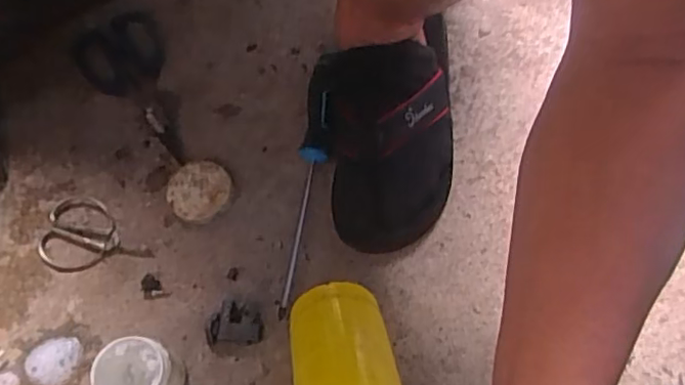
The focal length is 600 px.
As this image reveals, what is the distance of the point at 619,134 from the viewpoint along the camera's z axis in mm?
271

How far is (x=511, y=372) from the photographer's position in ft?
0.935

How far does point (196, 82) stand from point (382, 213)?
0.827 ft

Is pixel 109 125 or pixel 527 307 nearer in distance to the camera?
pixel 527 307

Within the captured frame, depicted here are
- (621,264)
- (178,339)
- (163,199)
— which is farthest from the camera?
(163,199)

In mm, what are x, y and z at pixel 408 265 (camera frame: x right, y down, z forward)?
(59, 65, 528)

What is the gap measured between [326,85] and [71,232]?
0.265m

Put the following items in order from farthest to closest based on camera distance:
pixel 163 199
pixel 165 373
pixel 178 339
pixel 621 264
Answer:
pixel 163 199
pixel 178 339
pixel 165 373
pixel 621 264

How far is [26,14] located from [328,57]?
312 mm

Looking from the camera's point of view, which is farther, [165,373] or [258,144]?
[258,144]

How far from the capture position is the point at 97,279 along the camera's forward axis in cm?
55.8

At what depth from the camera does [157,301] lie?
0.546 m

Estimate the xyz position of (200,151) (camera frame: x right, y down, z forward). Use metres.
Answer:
(-0.132, -0.038, 0.599)

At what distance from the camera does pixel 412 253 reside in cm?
53.2

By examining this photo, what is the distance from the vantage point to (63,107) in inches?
25.03

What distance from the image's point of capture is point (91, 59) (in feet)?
2.120

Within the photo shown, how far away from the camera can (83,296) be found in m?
0.553

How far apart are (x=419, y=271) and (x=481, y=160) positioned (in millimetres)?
123

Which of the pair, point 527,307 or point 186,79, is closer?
point 527,307

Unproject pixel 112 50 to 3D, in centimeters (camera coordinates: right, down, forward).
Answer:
(-22.4, -13.8, 64.3)

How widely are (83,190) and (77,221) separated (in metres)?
0.031

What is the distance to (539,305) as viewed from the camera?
0.281m
